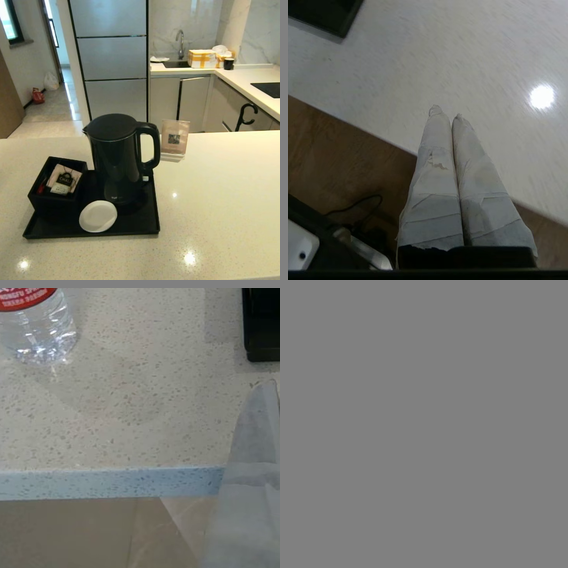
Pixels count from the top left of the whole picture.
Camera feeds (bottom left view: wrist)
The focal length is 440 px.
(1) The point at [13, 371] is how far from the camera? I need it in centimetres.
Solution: 41.1 centimetres
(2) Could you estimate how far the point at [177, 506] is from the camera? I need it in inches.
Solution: 51.0 inches
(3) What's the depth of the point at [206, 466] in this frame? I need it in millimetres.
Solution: 306 millimetres
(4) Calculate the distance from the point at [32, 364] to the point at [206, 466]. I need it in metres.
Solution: 0.187 metres
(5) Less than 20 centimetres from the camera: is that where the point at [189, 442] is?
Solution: nope
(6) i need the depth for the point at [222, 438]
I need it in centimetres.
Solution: 31.9 centimetres
